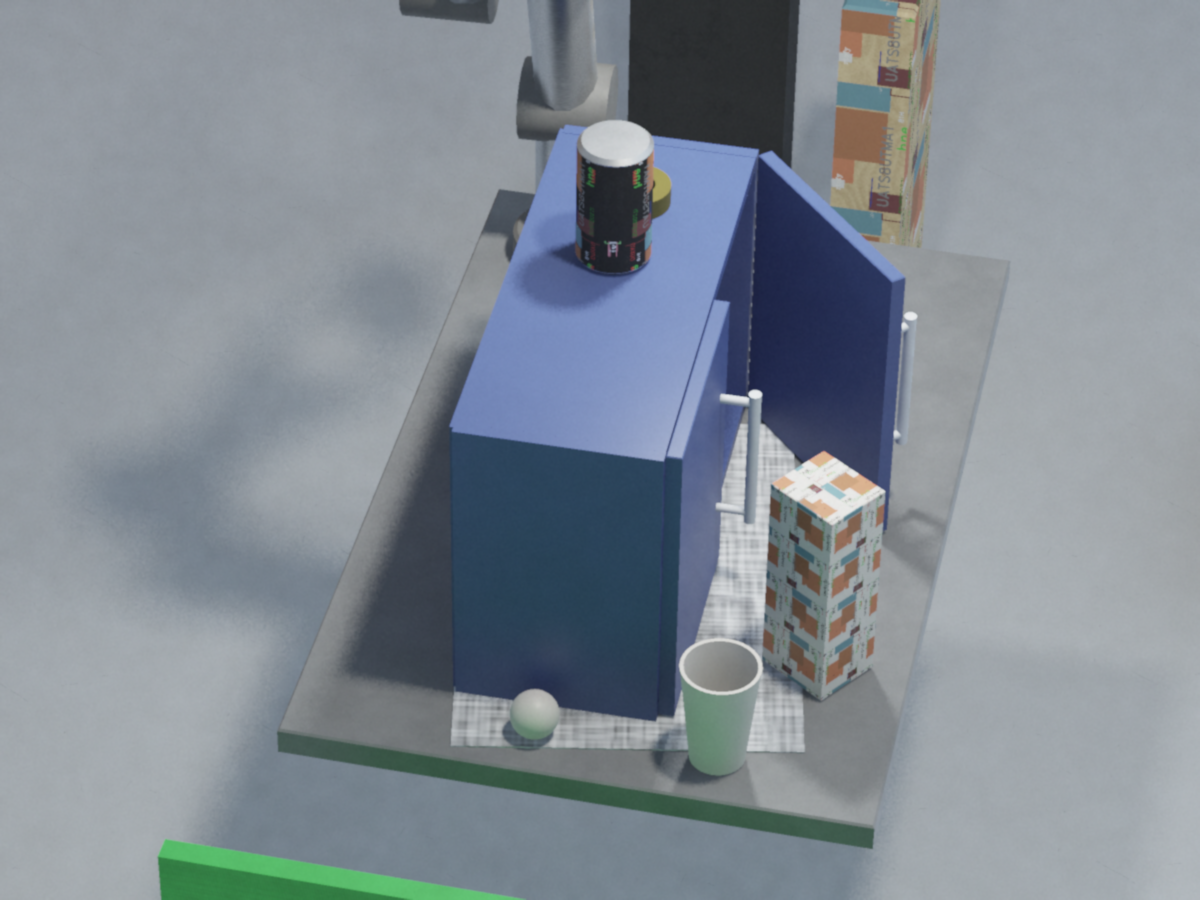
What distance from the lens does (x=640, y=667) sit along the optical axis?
349.8cm

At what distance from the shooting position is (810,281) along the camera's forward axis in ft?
12.050

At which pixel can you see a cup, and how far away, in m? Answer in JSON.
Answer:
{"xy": [719, 702], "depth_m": 3.418}

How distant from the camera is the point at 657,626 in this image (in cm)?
346.4

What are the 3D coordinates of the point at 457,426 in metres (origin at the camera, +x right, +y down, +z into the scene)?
(-0.117, -0.019, 3.379)

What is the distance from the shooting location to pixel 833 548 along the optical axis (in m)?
3.448

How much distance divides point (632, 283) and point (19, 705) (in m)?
1.459

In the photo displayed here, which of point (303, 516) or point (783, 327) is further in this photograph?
point (303, 516)

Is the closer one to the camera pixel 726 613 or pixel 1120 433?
pixel 726 613

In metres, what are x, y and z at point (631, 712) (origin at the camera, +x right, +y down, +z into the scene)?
(0.027, 0.226, 3.533)

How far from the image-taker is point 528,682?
3536 mm

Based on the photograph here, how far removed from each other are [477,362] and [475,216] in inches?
80.63

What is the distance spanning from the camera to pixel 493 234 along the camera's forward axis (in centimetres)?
407.6

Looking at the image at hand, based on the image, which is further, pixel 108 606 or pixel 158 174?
pixel 158 174

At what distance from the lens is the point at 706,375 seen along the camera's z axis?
11.274ft

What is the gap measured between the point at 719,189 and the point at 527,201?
51.2 cm

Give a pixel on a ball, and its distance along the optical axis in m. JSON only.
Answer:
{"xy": [534, 714], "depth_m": 3.487}

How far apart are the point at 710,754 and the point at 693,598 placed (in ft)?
0.511

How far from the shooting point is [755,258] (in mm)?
3753
